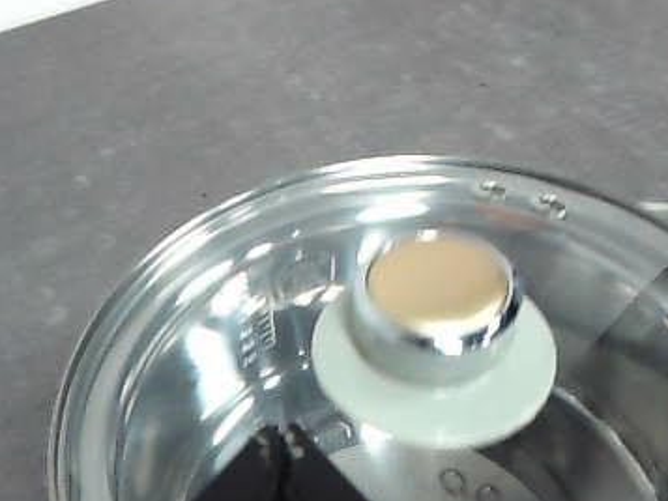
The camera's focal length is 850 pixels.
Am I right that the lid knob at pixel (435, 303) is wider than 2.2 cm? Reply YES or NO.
YES
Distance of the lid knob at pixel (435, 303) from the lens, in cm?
22.7 cm
